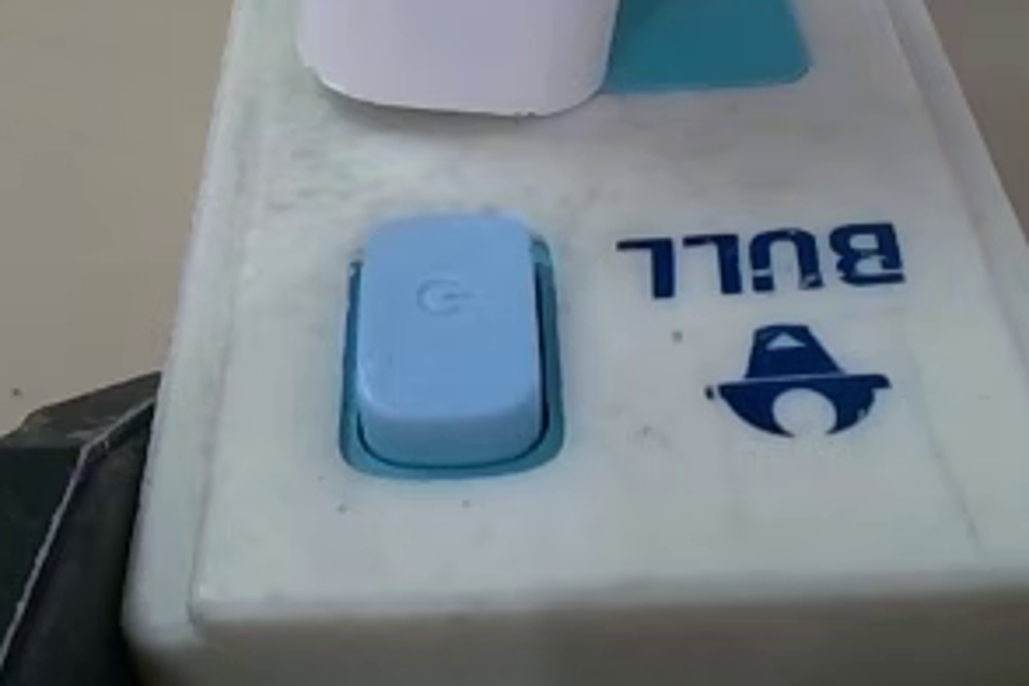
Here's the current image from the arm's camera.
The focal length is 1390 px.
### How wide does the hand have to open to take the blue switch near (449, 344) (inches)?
~0.4 in

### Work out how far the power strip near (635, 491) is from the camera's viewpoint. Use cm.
~7.5 cm

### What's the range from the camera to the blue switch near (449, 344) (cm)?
~7.9 cm

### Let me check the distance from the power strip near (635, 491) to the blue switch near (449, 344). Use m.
~0.013 m

